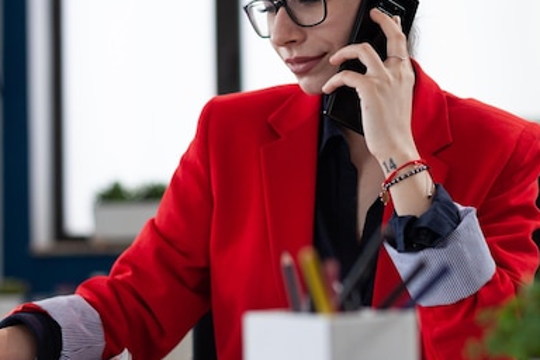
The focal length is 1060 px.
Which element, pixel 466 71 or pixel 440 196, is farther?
pixel 466 71

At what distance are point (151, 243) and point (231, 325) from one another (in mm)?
163

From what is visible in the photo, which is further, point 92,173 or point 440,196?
point 92,173

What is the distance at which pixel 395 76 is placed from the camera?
138 centimetres

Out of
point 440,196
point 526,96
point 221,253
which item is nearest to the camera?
point 440,196

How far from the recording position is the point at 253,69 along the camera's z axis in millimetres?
4380

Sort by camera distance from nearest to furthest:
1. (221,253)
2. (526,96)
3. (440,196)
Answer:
(440,196)
(221,253)
(526,96)

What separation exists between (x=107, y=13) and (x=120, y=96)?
0.36 metres

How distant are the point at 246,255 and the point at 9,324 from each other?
0.35 m

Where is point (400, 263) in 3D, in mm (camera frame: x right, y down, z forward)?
(138, 89, 1123)

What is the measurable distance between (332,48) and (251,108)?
0.62 feet

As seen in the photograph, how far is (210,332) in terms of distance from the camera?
1.54m

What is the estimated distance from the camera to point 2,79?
174 inches

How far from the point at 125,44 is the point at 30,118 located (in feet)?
1.63

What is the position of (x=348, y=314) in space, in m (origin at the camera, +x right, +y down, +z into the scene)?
(0.05, 0.09, 0.73)

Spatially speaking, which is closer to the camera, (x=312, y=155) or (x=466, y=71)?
(x=312, y=155)

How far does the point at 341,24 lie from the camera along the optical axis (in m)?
1.47

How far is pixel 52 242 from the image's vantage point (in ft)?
14.9

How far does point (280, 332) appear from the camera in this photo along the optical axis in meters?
0.72

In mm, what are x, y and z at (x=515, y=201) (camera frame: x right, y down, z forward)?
(334, 30, 1433)

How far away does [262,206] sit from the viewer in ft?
4.95

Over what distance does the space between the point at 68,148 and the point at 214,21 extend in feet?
2.69

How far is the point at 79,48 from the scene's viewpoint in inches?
178
